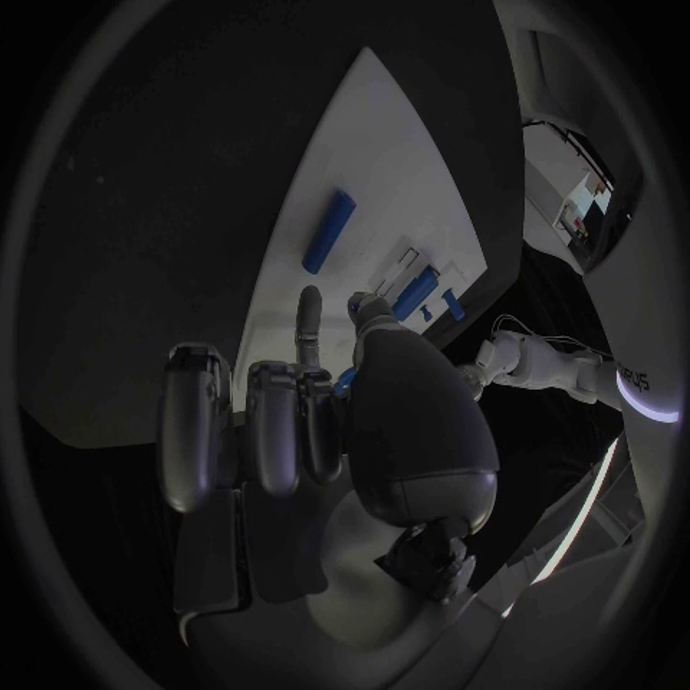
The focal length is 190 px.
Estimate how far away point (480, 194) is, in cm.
16.1
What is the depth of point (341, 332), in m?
0.23
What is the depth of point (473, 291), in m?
0.39
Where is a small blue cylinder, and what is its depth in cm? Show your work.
Position in the image: (341, 207)
Edges: (309, 272), (347, 196)
Span in the image = sqrt((347 - 309)**2 + (272 - 196)**2) = 85 px
Real span ~ 5.0 cm
Distance = focal length * real span / span in the image = 190 * 5.0 / 85 = 11.2 cm
